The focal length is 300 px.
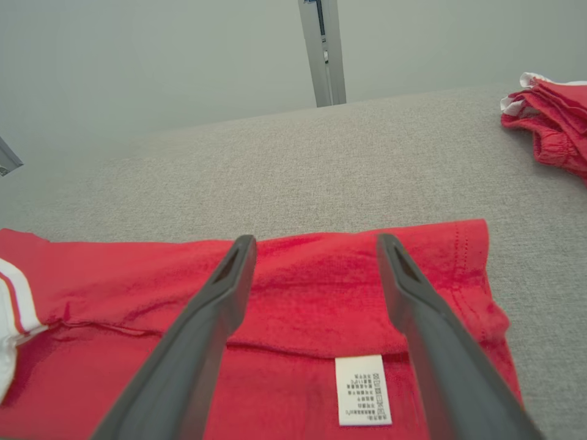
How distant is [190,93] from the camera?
77.6cm

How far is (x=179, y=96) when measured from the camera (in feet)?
2.58

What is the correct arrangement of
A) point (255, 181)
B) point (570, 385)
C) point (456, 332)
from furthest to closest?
point (255, 181), point (570, 385), point (456, 332)

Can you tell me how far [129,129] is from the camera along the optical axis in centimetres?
86.6

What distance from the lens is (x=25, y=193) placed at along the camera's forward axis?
430 millimetres

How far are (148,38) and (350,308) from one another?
0.80 metres

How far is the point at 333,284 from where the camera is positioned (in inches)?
7.27

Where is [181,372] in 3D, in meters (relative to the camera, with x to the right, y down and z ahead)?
(-0.024, 0.033, 0.065)

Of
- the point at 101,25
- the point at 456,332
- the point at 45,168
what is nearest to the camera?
the point at 456,332

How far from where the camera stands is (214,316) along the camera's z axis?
3.12 inches

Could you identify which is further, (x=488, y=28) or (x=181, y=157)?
(x=488, y=28)

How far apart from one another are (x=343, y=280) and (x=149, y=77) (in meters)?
0.80

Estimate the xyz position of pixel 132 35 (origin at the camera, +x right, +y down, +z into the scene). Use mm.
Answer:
(-373, -428, 696)

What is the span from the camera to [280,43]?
0.67 meters

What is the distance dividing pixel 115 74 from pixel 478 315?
92.2 centimetres

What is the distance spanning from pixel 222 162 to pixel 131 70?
1.949ft

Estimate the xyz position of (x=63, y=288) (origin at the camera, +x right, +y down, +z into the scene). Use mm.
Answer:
(-165, 50, 219)

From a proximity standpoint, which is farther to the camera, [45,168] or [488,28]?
[488,28]

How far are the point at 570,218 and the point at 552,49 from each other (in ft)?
2.10

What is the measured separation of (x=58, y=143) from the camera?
3.036ft

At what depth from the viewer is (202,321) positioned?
0.08 m

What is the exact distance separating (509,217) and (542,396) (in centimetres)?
12.0

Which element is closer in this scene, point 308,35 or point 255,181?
point 255,181
